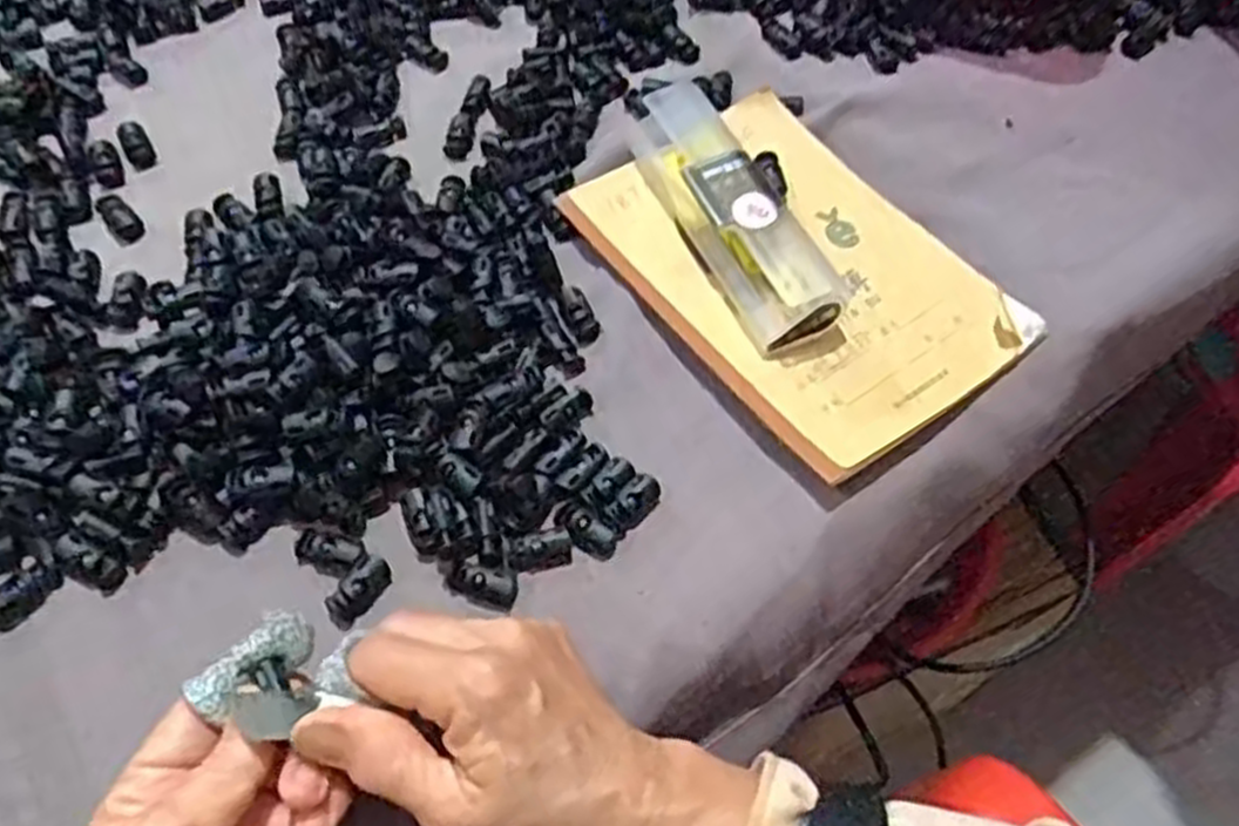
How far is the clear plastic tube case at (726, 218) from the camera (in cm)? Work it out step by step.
Opposite edges: (652, 91), (814, 334)
True size ≈ 14.4 cm
Apparent size = √((814 − 652)² + (334 − 91)²) = 292 px
Focal length ≈ 940 px
Distance from the camera = focal length × true size ÷ apparent size = 940 × 14.4 ÷ 292 = 46.4 cm
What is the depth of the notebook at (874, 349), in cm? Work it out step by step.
Opposite edges: (623, 162), (906, 441)
True size ≈ 19.7 cm
Apparent size = √((906 − 623)² + (441 − 162)²) = 397 px
Distance from the camera = focal length × true size ÷ apparent size = 940 × 19.7 ÷ 397 = 46.6 cm
